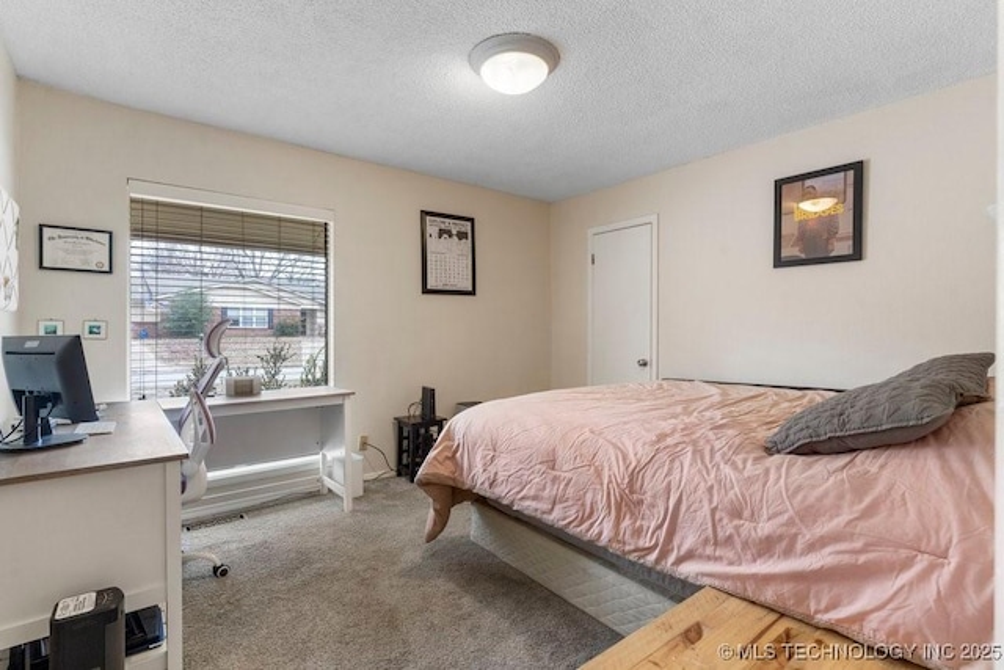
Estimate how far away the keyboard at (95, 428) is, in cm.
183.4
